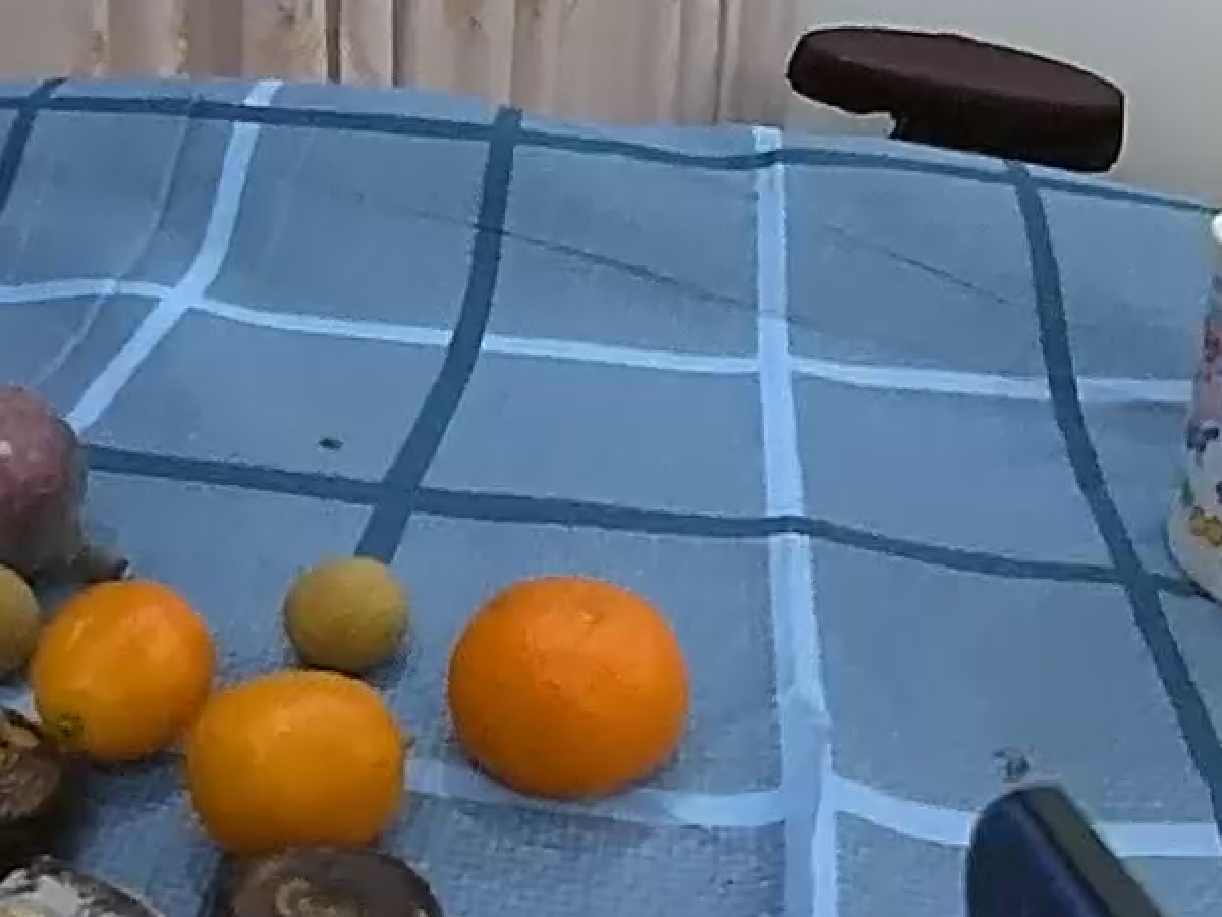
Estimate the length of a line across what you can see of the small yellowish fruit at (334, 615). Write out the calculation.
True span ≈ 2.7 cm
Endpoints: (284, 615), (408, 615)
Span in pixels = 408 - 284 = 124 px
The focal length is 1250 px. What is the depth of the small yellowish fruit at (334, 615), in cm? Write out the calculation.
Depth = focal length * true span / span in pixels = 1250 * 2.7 / 124 = 27.2 cm
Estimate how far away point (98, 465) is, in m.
0.347
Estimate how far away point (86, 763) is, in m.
0.240
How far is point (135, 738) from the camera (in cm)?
23.0
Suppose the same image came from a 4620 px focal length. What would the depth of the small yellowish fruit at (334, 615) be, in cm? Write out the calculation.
Depth = focal length * true span / span in pixels = 4620 * 2.7 / 124 = 100.6 cm
